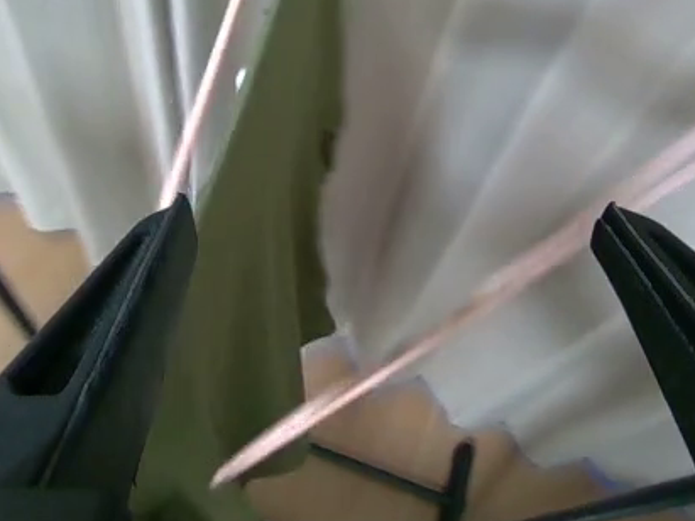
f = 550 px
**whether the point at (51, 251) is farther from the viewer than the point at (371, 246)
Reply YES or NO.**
YES

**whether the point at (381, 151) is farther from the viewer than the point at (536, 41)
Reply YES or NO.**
YES

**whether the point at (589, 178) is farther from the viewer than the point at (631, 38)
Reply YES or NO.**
YES

